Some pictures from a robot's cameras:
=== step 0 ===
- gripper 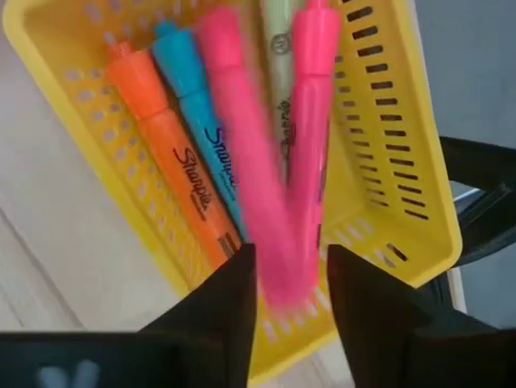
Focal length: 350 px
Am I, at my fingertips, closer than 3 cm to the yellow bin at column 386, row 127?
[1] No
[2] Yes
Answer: [1] No
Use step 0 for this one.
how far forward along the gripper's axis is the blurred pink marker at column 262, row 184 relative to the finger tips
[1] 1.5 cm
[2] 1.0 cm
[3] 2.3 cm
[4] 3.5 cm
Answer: [4] 3.5 cm
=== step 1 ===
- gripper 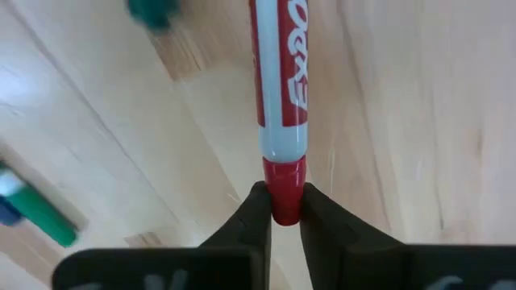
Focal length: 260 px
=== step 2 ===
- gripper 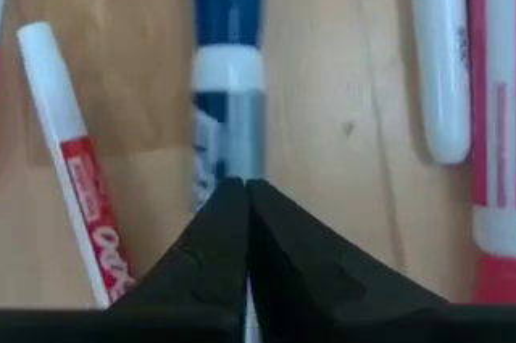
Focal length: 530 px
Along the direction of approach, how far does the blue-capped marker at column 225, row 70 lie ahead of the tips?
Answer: 1.9 cm
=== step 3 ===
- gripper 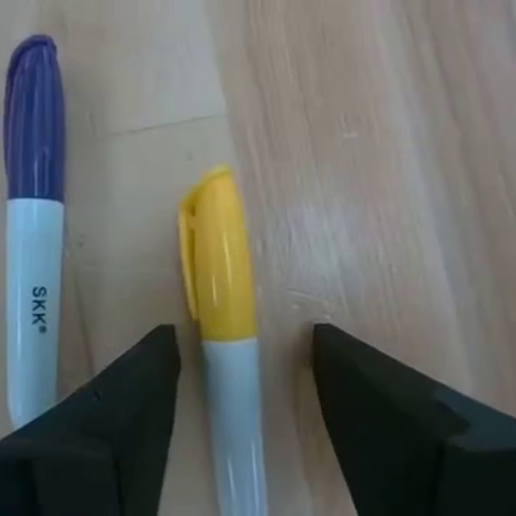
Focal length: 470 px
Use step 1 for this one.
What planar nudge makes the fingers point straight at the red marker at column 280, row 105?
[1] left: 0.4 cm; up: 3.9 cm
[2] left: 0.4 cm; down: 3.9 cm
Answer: [1] left: 0.4 cm; up: 3.9 cm
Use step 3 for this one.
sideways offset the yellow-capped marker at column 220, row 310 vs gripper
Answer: left: 0.7 cm
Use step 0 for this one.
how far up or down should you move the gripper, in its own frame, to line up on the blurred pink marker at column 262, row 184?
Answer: up: 1.2 cm
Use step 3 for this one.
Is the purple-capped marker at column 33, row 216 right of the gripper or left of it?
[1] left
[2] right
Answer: [1] left
